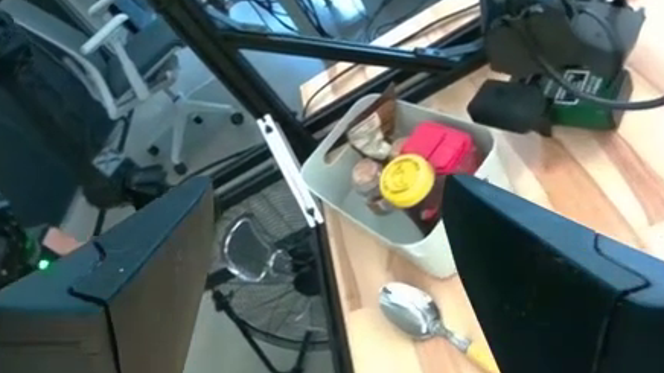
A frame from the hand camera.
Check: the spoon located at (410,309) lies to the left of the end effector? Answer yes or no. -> No.
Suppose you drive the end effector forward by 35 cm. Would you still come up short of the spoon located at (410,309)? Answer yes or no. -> No.
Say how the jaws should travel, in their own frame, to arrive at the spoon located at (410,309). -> 9.7 cm to the right, 26.5 cm down and 26.2 cm forward.
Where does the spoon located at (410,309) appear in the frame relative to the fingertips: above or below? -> Below.
